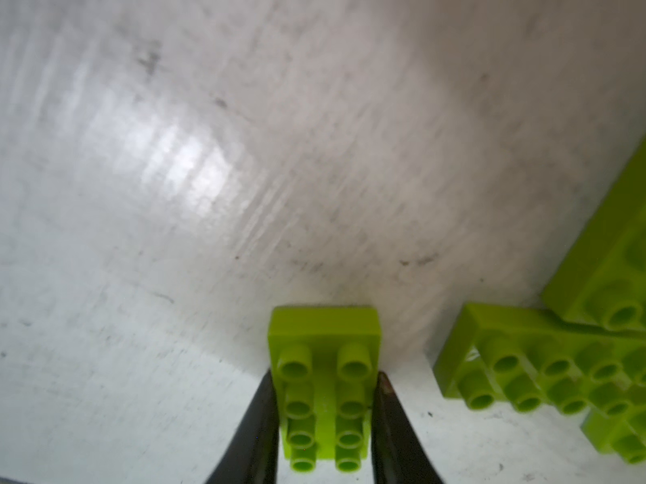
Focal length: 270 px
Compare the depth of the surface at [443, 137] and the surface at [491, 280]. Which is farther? The surface at [491, 280].
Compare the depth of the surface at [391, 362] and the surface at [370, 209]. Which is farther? The surface at [391, 362].
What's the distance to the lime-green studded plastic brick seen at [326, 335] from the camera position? About 3.0 in.
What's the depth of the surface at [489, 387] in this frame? About 3.4 in.
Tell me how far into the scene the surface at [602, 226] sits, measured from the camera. About 2.9 in.
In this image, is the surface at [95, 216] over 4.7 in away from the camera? No.
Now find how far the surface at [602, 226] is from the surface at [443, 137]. About 2.0 in.
